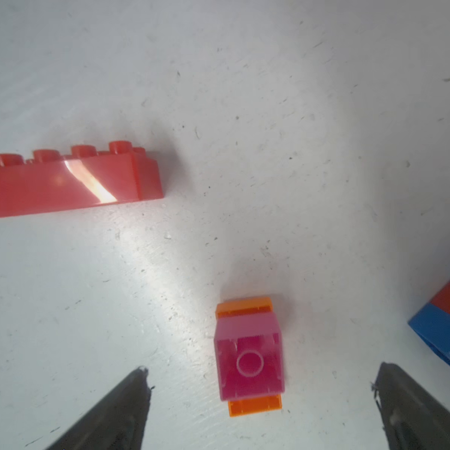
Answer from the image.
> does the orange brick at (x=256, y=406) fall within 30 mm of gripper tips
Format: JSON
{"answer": false}
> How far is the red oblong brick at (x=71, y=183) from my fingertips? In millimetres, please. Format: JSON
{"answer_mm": 107}
